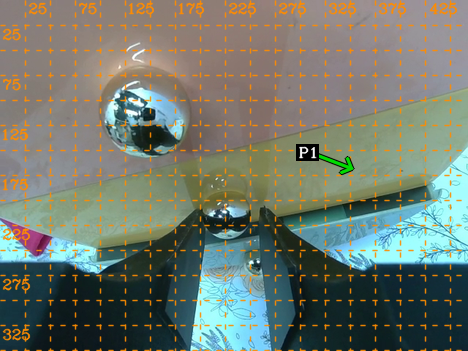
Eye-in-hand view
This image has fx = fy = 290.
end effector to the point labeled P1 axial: 0.5cm
